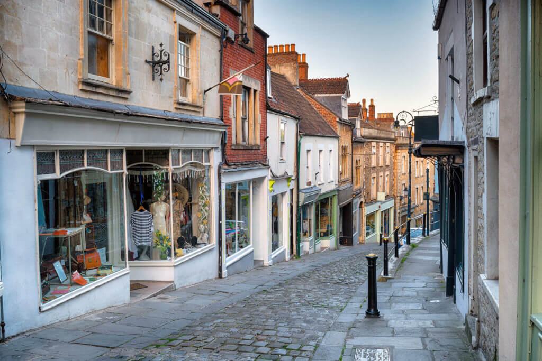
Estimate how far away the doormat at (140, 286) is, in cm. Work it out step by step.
Edge pixels: (129, 287), (147, 286)
Real span: about 37.4 cm
Span in the image = sqrt((147 - 129)^2 + (287 - 286)^2) = 18 px
Focal length: about 490 px
Distance = focal length * real span / span in the image = 490 * 37.4 / 18 = 1018.1 cm
